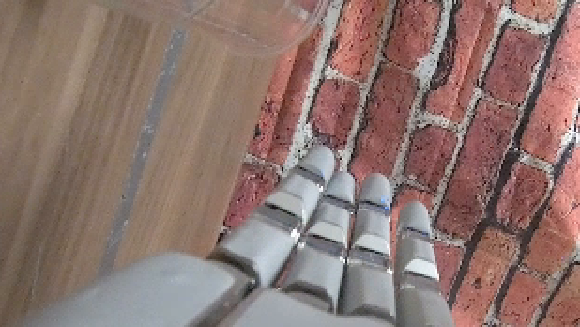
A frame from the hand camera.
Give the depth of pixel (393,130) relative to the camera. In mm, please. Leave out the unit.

570

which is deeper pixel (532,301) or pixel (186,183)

pixel (532,301)

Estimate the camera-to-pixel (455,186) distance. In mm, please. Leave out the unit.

549

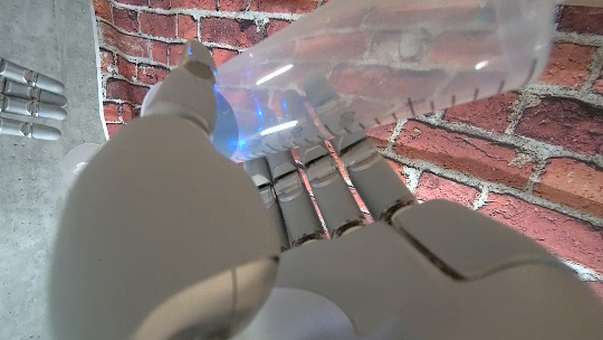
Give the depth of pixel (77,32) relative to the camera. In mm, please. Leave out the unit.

691

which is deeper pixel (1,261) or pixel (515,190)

pixel (1,261)

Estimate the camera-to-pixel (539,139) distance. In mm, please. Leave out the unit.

394

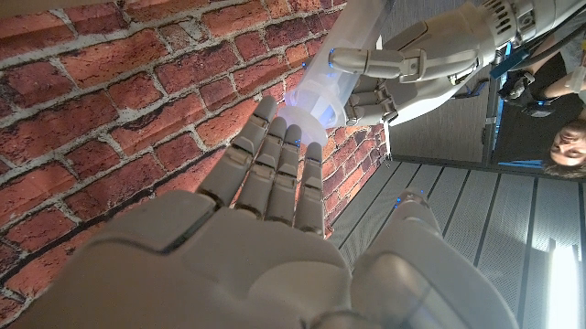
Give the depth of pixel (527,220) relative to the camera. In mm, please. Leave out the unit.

1384

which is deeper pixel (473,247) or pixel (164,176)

pixel (473,247)

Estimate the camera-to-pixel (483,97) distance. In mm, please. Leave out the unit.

1590

